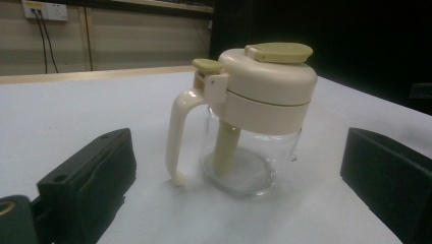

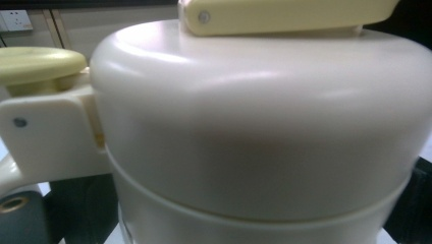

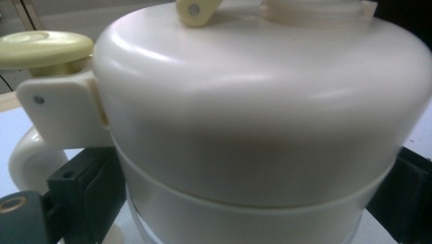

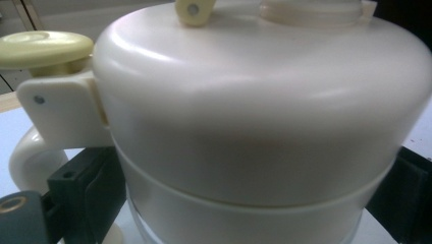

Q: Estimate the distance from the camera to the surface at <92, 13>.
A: 116.3 centimeters
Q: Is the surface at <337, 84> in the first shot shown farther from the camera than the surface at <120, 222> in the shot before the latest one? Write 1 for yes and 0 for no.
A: 1
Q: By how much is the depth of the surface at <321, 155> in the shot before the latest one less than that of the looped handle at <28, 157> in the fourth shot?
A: 2.5 centimeters
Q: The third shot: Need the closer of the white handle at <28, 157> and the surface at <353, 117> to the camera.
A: The surface at <353, 117>
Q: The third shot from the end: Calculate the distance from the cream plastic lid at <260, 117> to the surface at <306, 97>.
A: 0.9 centimeters
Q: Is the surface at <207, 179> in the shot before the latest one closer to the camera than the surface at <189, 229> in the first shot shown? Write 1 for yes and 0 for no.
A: 1
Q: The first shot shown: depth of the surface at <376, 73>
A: 79.0 centimeters
